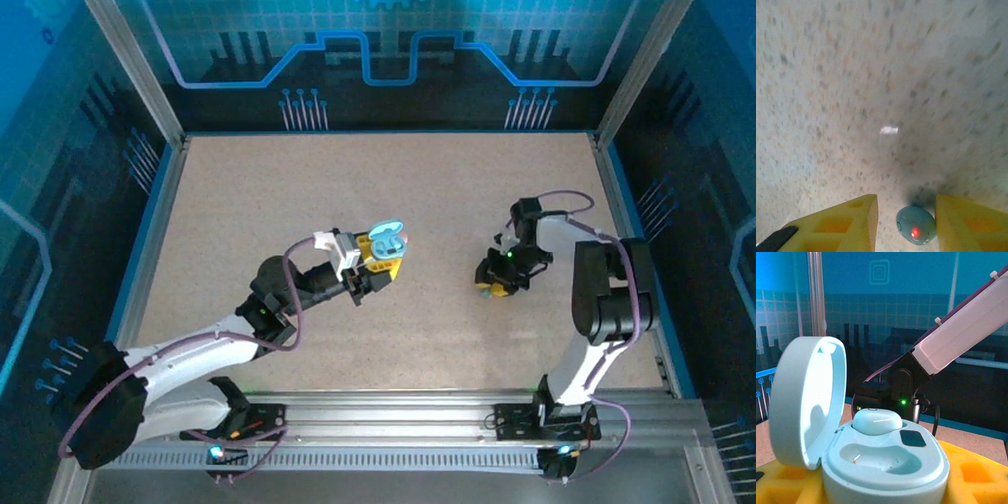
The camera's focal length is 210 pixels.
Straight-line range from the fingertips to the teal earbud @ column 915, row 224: 1.1 cm.
